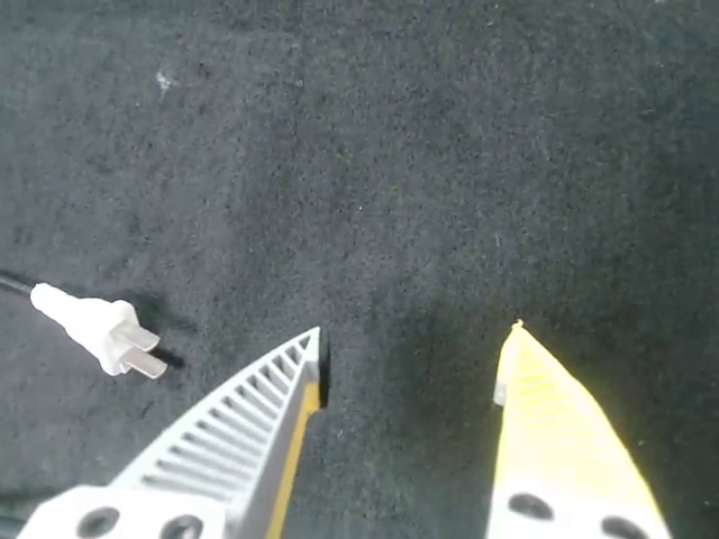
The scene depth at the plug at column 96, row 335 is 15.8 cm.
Seen from the camera, of the spot at column 563, row 396 and the spot at column 585, row 183 the further one is the spot at column 585, row 183.
The estimated distance from the plug at column 96, row 335 to the spot at column 563, row 396 is 13.3 cm.
The distance between the lens and the spot at column 669, row 87 is 16.5 cm.
Of the spot at column 567, row 110 and the spot at column 243, row 412, the one with the larger depth is the spot at column 567, row 110.
In camera coordinates, the spot at column 390, row 64 has a depth of 17.4 cm.
Seen from the camera, the spot at column 218, row 53 lies at a depth of 18.0 cm.
